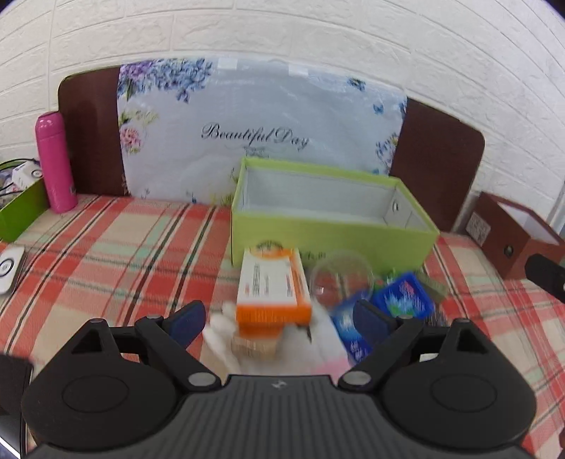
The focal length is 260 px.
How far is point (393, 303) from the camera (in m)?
0.25
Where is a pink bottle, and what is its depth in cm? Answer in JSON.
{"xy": [63, 187], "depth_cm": 36.6}
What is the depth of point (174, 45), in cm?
31.4
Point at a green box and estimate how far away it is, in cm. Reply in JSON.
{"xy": [320, 211], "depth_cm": 46.2}
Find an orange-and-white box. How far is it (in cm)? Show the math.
Pixel: (273, 293)
Edge pixels: (238, 288), (307, 288)
Apparent size = 307 − 238 = 69 px
Physical size ≈ 6.4 cm
Depth = focal length × physical size ÷ apparent size = 260 × 6.4 ÷ 69 = 24.1 cm
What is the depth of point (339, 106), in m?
0.37
